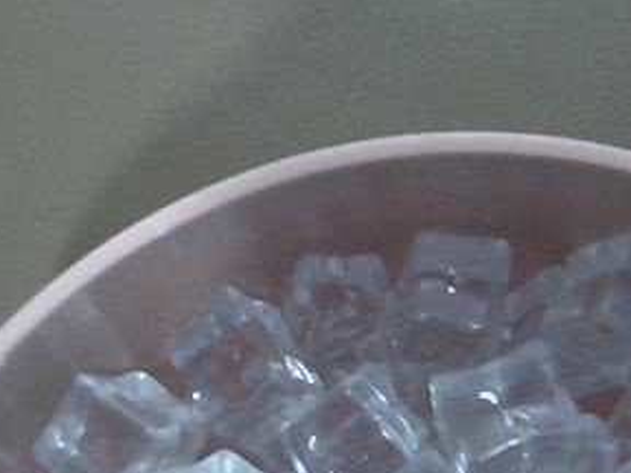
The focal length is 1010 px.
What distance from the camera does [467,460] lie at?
19.7 centimetres

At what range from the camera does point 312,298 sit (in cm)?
20.7

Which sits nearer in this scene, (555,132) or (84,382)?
(84,382)

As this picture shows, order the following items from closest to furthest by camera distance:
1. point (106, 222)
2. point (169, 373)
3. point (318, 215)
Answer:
point (318, 215) → point (169, 373) → point (106, 222)

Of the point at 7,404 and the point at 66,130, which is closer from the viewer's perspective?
the point at 7,404

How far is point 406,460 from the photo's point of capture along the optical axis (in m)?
0.196

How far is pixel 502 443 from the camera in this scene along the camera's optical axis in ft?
0.647

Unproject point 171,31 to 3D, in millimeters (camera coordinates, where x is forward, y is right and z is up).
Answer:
(251, -36, 51)

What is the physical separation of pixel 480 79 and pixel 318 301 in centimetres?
8.2

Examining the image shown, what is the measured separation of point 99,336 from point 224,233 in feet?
0.105

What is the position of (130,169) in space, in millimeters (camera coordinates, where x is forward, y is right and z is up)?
(250, -46, 17)

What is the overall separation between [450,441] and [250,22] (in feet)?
0.381

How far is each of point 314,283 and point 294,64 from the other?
70 millimetres

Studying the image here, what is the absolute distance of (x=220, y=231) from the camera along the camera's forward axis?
6.59 inches

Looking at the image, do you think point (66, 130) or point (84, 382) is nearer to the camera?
point (84, 382)

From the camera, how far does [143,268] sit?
164 millimetres

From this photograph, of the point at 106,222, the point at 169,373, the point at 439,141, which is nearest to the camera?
the point at 439,141

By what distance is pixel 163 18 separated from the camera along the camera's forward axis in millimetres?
251

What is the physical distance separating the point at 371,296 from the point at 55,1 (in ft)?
0.368

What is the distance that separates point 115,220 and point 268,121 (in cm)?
4.5

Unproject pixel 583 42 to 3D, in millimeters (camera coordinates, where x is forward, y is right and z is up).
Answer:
(257, 67, 49)

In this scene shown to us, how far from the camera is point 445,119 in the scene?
254 millimetres

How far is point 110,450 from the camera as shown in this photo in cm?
19.5
